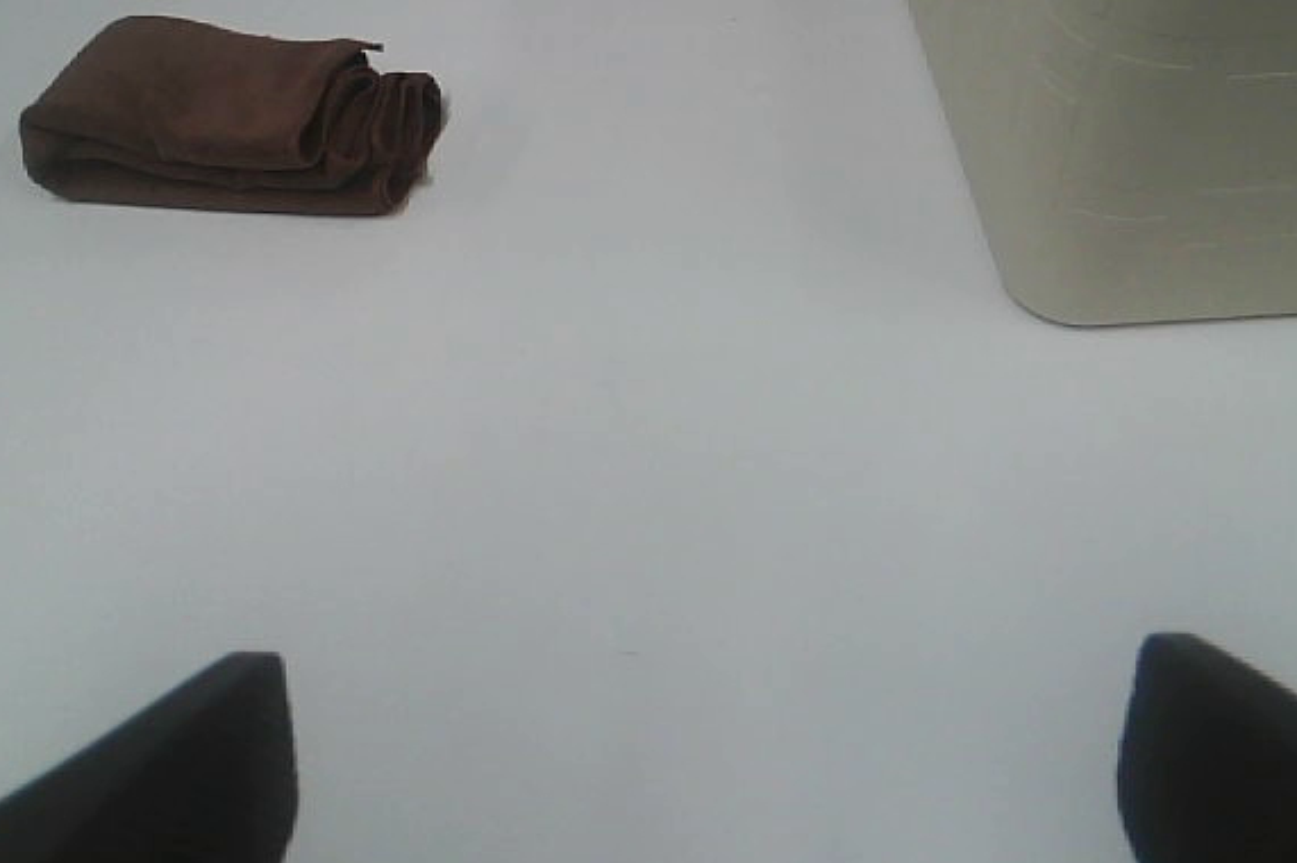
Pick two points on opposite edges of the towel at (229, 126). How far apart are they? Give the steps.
Actual span ≈ 8.6 cm
Endpoints: (225, 210), (235, 33)
Apparent span = √((235 − 225)² + (210 − 33)²) = 177 px
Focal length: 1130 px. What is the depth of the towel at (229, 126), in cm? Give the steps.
Distance from the camera = focal length × actual span ÷ apparent span = 1130 × 8.6 ÷ 177 = 54.9 cm
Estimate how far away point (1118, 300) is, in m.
0.459
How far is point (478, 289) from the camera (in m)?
0.495
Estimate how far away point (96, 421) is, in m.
0.448
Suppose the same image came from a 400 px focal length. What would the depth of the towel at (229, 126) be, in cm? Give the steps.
Distance from the camera = focal length × actual span ÷ apparent span = 400 × 8.6 ÷ 177 = 19.4 cm
